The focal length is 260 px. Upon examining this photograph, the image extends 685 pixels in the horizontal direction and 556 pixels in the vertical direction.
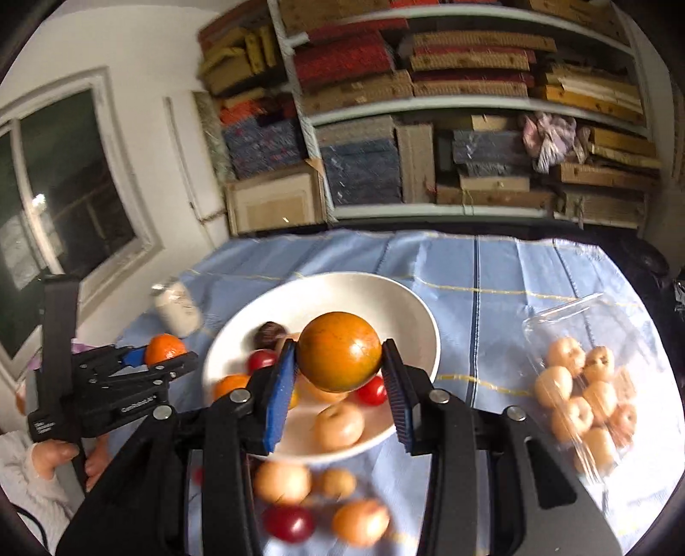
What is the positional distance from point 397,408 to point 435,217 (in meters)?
1.234

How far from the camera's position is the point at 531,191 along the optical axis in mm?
930

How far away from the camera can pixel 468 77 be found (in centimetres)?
78.3

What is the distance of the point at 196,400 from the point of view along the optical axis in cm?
26.8

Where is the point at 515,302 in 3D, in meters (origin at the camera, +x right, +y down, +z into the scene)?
(0.233, 0.028, 0.288)

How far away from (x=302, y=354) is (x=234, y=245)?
639 mm

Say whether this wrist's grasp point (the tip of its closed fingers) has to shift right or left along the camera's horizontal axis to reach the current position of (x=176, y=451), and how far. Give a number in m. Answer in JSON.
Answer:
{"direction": "left", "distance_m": 0.046}

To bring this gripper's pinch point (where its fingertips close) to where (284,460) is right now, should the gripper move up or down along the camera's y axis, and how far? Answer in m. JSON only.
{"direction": "down", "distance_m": 0.105}

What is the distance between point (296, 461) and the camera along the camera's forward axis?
166mm

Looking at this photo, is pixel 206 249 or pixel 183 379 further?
pixel 206 249

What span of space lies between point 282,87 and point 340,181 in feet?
2.785

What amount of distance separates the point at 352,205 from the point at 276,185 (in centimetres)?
42.7

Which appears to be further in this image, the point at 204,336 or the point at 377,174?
the point at 377,174

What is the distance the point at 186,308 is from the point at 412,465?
384 millimetres

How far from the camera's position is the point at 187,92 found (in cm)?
108.6

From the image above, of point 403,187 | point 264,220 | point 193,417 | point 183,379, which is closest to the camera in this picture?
point 193,417

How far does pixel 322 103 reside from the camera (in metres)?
1.063

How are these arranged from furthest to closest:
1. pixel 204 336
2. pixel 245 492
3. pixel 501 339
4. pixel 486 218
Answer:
pixel 486 218, pixel 204 336, pixel 501 339, pixel 245 492

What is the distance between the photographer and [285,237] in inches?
25.11

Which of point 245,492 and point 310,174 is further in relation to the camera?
point 310,174

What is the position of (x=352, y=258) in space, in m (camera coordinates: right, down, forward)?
(0.026, -0.042, 0.474)

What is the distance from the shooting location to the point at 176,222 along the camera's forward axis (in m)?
1.266

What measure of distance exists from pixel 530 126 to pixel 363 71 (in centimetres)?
78.2

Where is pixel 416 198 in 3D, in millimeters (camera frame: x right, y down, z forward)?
(392, -418, 1241)

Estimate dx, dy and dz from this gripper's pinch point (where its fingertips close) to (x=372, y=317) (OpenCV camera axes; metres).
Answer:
(0.041, 0.008, 0.195)

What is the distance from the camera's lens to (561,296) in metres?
0.270

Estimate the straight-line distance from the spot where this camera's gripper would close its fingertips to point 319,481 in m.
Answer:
0.125
